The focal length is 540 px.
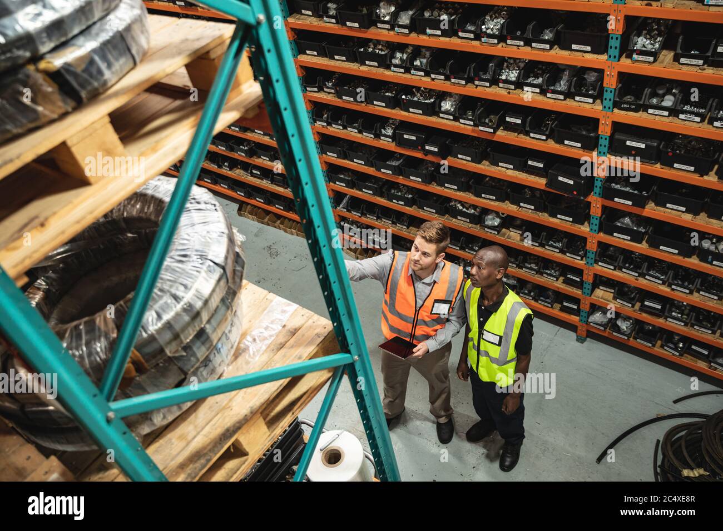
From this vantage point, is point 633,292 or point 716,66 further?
point 633,292

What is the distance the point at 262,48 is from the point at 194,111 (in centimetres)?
28

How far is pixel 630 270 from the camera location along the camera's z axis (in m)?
4.81

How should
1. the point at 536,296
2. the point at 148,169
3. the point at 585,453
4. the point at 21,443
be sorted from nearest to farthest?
the point at 148,169 → the point at 21,443 → the point at 585,453 → the point at 536,296

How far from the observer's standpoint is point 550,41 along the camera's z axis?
13.2 ft

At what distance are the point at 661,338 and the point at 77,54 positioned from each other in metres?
5.27

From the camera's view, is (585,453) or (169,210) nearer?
(169,210)

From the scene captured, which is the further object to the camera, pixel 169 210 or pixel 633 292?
pixel 633 292

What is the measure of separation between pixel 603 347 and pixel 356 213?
122 inches

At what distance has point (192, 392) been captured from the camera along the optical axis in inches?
68.0

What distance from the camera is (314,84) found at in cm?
576

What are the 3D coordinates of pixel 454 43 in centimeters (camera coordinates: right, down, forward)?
(77, -183, 445)

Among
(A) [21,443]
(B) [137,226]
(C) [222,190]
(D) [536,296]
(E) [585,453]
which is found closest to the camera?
(A) [21,443]

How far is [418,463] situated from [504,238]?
2312 millimetres

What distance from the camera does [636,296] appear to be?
5.01 meters

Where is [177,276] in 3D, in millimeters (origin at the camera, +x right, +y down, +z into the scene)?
(-615, 36, 1796)

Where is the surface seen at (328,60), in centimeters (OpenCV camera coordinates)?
(-33, -207, 541)

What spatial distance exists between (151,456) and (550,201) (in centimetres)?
407

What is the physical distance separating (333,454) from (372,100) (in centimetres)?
339

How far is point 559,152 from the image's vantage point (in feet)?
14.7

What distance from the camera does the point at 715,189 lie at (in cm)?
398

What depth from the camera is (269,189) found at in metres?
7.25

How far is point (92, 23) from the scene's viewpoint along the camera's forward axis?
1.35 m
